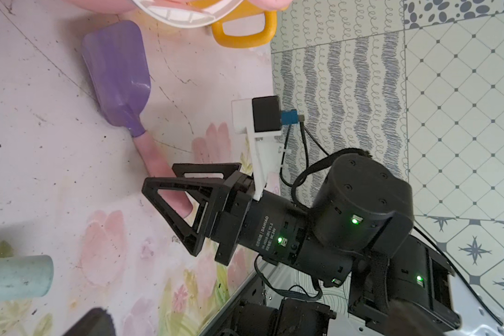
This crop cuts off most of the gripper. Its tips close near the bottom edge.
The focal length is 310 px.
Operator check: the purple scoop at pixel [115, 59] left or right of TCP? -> Easy: left.
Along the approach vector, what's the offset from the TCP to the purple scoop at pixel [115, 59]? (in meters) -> Close to 0.213 m.
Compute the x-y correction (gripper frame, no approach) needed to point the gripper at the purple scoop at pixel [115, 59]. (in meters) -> It's 0.118 m to the left and 0.028 m up.
